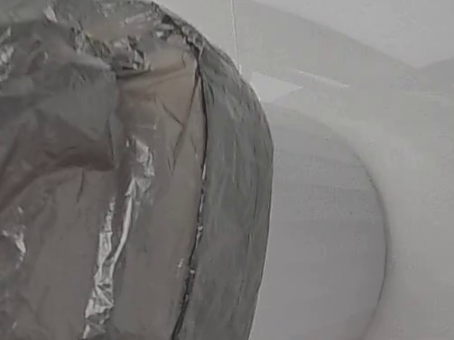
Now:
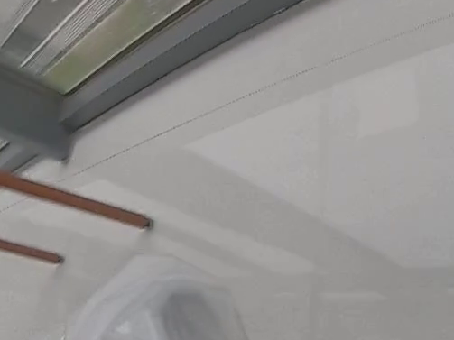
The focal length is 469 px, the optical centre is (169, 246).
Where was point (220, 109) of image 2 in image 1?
out of view
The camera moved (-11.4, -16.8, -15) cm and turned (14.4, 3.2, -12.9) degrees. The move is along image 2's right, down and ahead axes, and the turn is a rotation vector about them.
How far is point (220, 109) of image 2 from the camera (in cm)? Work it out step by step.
In image 1: out of view, so can't triangulate
Depth: about 74.8 cm
